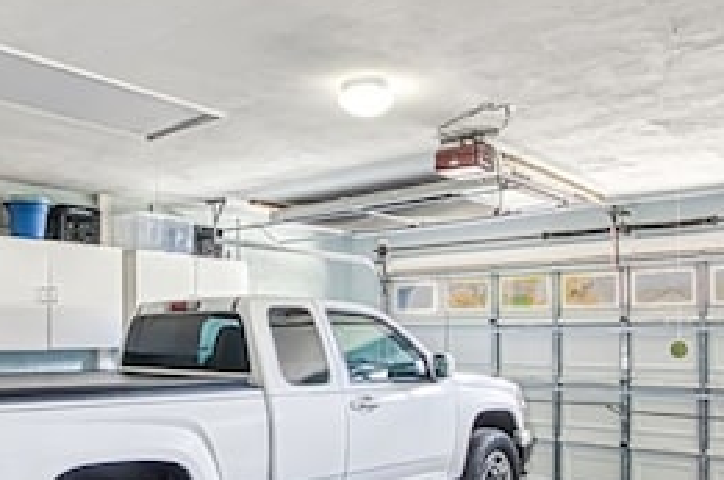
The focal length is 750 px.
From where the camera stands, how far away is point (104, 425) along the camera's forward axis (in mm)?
3017

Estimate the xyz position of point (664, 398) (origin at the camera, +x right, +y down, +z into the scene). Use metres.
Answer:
(2.60, 1.42, 6.71)

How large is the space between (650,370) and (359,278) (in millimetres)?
3359

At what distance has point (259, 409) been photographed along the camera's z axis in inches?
146

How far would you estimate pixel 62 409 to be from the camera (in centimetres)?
290

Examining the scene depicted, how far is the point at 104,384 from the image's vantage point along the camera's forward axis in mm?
3360

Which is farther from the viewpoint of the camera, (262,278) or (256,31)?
(262,278)

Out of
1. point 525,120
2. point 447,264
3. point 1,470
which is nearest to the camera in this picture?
point 1,470

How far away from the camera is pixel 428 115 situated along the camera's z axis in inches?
164

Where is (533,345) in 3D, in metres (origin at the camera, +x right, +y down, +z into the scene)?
(1.65, 1.08, 7.49)

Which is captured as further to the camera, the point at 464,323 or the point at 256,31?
the point at 464,323

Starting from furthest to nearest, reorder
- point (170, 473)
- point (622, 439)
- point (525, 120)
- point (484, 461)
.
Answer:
point (622, 439)
point (484, 461)
point (525, 120)
point (170, 473)

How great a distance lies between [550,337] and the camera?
7.39 meters

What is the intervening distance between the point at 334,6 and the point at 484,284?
5.42 meters

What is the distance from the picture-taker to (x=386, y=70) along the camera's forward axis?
345cm

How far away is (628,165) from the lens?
5.54 meters

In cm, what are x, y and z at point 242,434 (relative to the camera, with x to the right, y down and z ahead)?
(-61, 98, 360)

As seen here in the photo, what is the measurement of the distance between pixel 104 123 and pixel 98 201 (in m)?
2.17

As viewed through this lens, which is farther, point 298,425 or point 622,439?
point 622,439

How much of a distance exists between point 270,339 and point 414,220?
107 inches

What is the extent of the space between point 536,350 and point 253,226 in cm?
303

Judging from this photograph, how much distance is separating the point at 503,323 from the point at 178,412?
489 centimetres

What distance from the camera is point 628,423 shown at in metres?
6.84
